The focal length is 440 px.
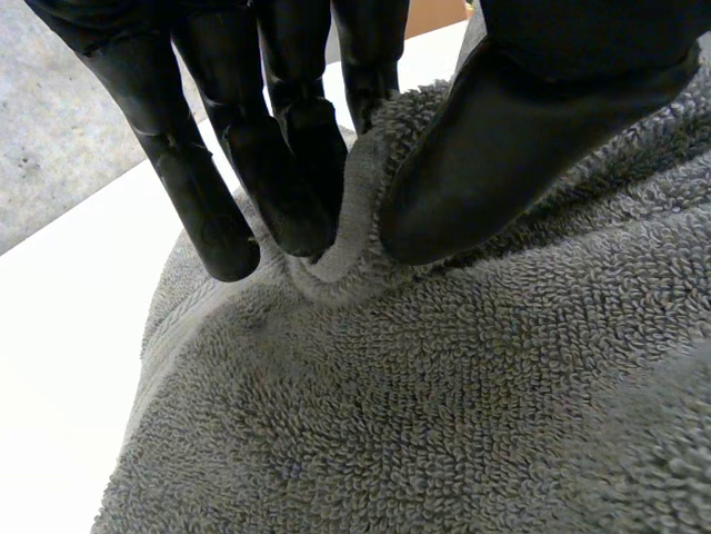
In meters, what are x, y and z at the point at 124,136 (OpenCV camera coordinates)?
(-0.354, -0.205, 0.661)

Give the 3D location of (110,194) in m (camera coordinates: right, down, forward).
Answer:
(-0.335, -0.104, 0.589)

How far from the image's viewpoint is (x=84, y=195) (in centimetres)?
61.0

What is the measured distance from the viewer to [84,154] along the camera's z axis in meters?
0.611

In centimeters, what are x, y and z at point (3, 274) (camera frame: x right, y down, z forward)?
(-37.9, 0.4, 46.4)

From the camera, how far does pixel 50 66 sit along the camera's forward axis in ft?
1.892

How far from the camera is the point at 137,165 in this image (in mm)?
676

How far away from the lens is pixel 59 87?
1.920ft

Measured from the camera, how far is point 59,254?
45.6cm

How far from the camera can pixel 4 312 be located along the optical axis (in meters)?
0.377

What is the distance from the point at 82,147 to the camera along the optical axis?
1.996 ft

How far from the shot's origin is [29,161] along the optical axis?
1.817ft
